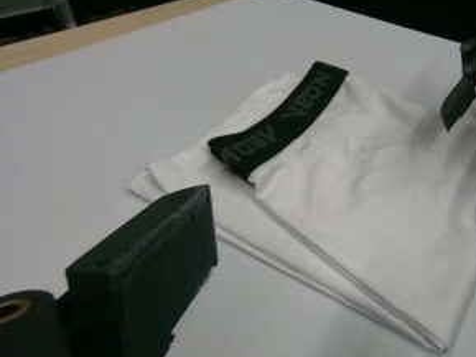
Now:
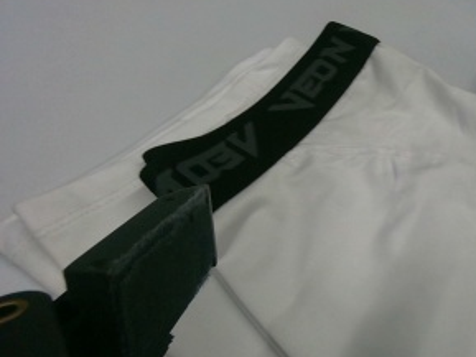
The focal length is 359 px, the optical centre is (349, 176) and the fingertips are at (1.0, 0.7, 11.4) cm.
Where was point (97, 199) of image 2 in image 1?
[184, 166]
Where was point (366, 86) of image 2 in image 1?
[341, 100]
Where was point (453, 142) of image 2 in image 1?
[399, 132]
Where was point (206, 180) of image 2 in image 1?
[249, 153]
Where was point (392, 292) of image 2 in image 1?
[361, 211]
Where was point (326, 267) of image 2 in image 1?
[322, 198]
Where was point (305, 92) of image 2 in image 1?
[302, 106]
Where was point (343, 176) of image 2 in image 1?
[329, 153]
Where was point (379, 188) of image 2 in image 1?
[352, 159]
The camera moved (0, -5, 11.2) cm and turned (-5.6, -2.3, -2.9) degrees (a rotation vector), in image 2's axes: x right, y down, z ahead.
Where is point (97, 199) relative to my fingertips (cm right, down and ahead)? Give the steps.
Same point in image 1: (184, 166)
Lens distortion: small
Corrected for the turn = (184, 166) rotated by (5.6, 2.3, 2.9) degrees = (201, 123)
Parallax in x = 201 - 97 = 104 px
Pixels from centre = 201 - 349 = -148 px
Depth = (focal length * move right - pixels from centre * move ahead) / parallax = (359 * 0 - (-148) * 11.2) / 104 = (0 - (-1657.6)) / 104 = 1657.6 / 104 = 15.9 cm
Right of the camera: about -11.3 cm
Down from the camera: about 1.0 cm
Offset = (right, down, depth) - fingertips = (-11.3, 1.0, 15.9) - (1.0, 0.7, 11.4) = (-12.3, 0.3, 4.5) cm
Between the fingers? no
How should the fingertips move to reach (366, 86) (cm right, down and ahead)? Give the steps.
Same point in image 1: (341, 100)
Lens distortion: small, but the shift is too small to rely on once the turn is undone
Estimated depth: about 22.0 cm
Right of the camera = (x - centre x) * depth / focal length = (366 - 349) * 22.0 / 359 = 1.0 cm
Down from the camera = (y - centre y) * depth / focal length = (86 - 176) * 22.0 / 359 = -5.5 cm
Offset = (right, down, depth) - fingertips = (1.0, -5.5, 22.0) - (1.0, 0.7, 11.4) = (0.0, -6.2, 10.6) cm
Between the fingers? no
